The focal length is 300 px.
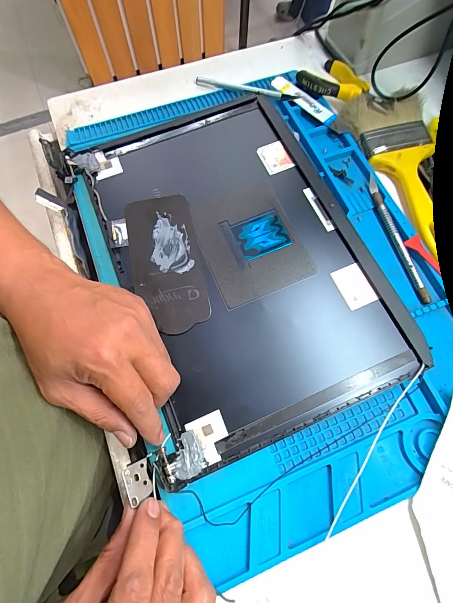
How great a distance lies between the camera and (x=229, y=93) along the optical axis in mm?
383

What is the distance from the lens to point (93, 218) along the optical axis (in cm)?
32.7

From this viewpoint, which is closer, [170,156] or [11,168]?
[170,156]

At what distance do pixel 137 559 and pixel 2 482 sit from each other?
0.309ft

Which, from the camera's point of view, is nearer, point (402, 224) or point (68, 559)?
point (68, 559)

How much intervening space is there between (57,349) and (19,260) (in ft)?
0.289

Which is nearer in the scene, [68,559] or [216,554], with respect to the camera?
[216,554]

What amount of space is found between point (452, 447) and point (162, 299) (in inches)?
10.99

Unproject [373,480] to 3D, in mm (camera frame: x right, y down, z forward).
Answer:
(121, 148, 252)

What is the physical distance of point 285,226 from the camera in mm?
317

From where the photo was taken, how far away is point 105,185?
0.341 metres

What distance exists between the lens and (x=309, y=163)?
34.6cm

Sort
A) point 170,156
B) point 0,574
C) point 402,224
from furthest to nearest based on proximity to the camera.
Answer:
point 170,156, point 402,224, point 0,574

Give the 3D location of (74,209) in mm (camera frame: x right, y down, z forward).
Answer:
(-197, -119, 395)

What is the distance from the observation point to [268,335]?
28.4 centimetres

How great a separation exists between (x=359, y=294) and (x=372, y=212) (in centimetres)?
10.6

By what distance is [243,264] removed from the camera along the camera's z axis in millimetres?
305

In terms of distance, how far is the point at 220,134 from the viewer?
359mm

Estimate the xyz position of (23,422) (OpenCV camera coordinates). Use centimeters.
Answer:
(-13.7, 8.2, 20.6)

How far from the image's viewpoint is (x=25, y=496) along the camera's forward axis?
0.190 metres

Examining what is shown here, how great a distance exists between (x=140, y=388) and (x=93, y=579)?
12.5cm

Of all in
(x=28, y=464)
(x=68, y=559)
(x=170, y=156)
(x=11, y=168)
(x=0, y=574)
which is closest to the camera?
(x=0, y=574)

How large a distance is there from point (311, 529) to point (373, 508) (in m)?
0.053
